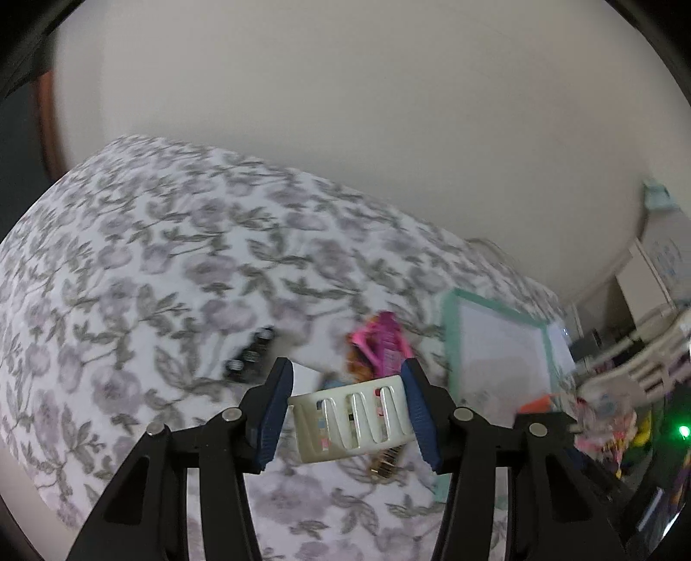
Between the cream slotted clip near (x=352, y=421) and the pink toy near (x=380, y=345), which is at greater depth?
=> the pink toy
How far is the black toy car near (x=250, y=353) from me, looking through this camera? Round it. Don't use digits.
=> nine inches
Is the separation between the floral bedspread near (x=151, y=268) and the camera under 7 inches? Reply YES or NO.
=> NO
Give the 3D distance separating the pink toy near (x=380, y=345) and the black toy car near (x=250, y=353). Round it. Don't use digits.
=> five inches
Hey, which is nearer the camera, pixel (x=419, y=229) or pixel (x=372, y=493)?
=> pixel (x=372, y=493)
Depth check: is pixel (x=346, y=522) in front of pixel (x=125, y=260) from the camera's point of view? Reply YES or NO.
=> YES
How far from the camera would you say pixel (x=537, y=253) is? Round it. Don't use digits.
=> nineteen inches
